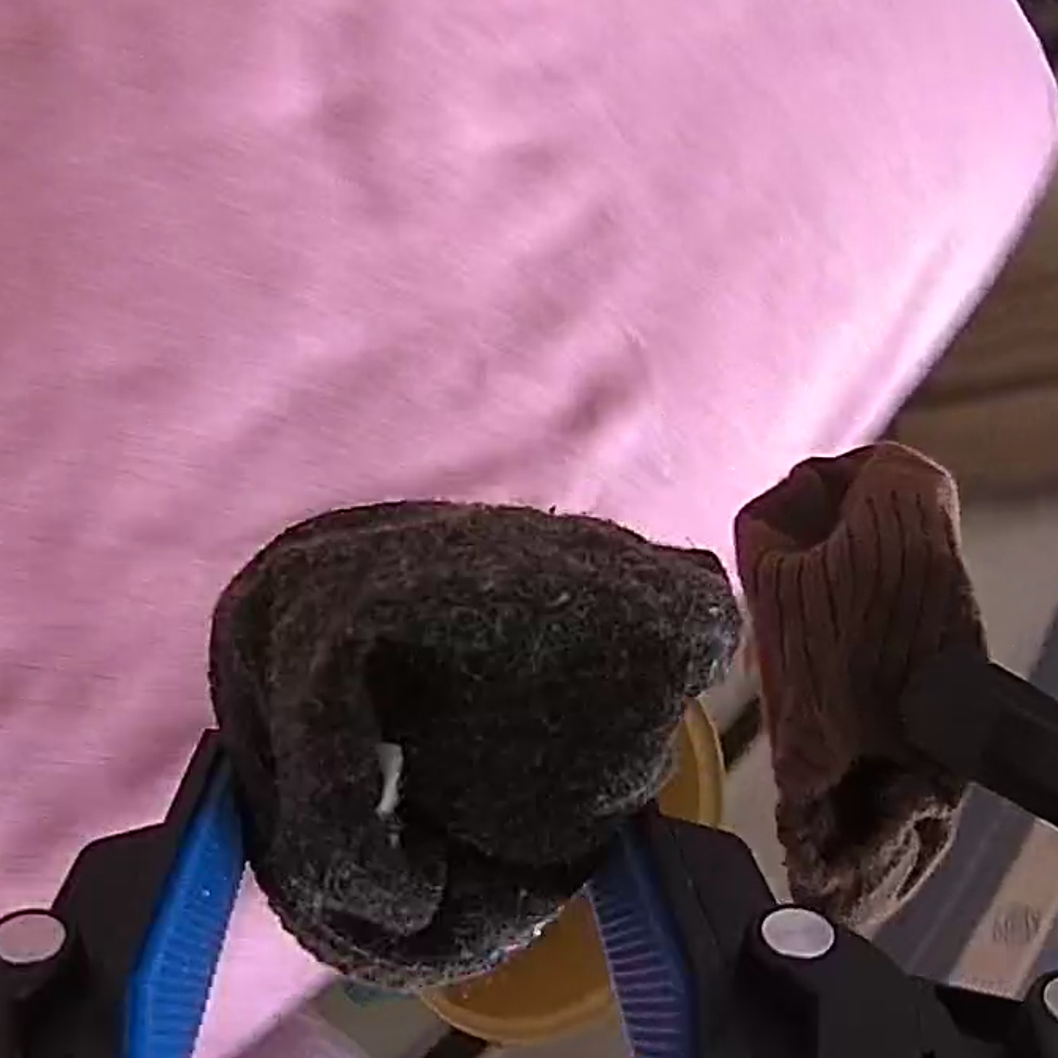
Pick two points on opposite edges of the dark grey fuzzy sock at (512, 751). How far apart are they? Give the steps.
Actual span ≈ 4.6 cm
Endpoints: (217, 734), (672, 761)
Span in the image = sqrt((672 - 217)^2 + (761 - 734)^2) = 456 px
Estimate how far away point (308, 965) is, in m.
0.243
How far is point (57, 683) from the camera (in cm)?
21.8
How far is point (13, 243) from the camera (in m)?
0.218
